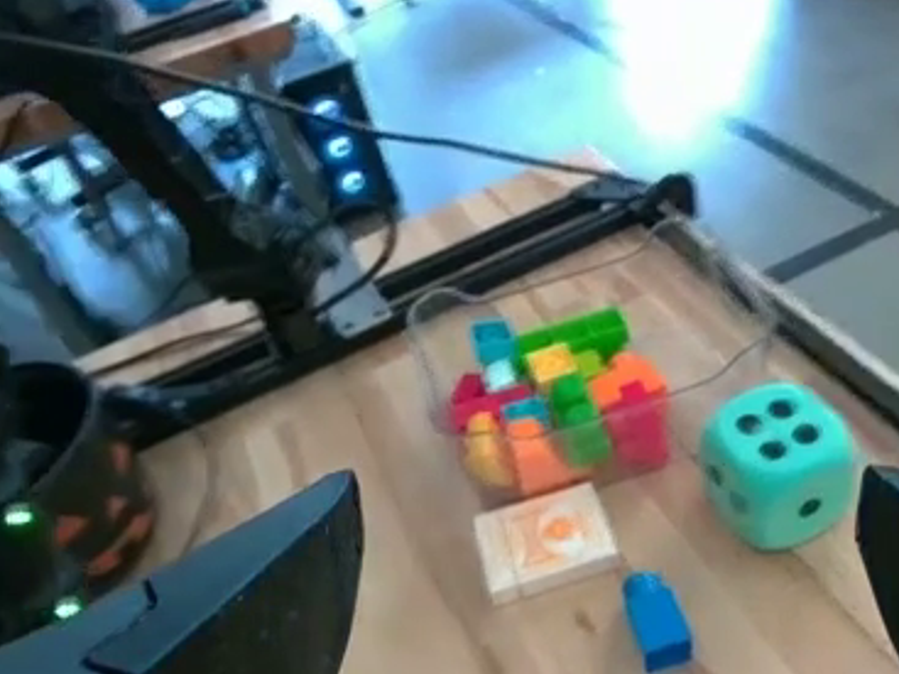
**how far is the blue block @ (660, 626) from the light-blue block @ (780, 454) in real life
(Unit: cm) Number only.**
13

**Ignore everything else; how wide is the light-blue block @ (780, 454) in cm? Number only.**
11

**From the camera, how far is the light-blue block @ (780, 454) in cm? Number only.**
52

